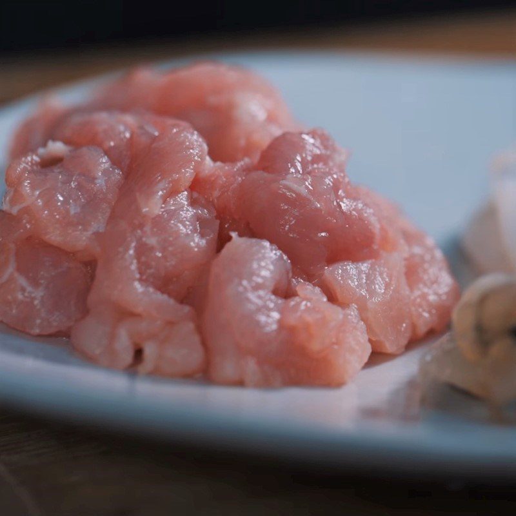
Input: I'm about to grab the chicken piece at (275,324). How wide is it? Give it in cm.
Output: 2.6 cm
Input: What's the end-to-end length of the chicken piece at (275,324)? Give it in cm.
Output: 3.8 cm
